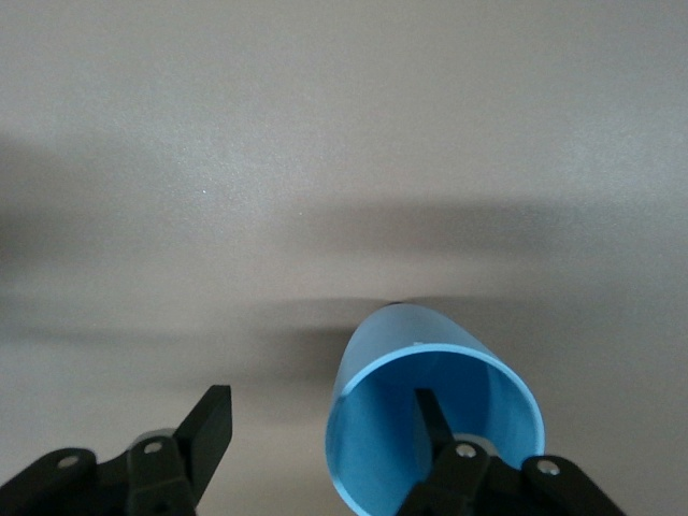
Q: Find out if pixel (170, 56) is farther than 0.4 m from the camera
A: no
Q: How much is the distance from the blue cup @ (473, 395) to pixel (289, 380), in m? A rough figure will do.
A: 0.11
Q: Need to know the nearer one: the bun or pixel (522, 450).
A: not in the image
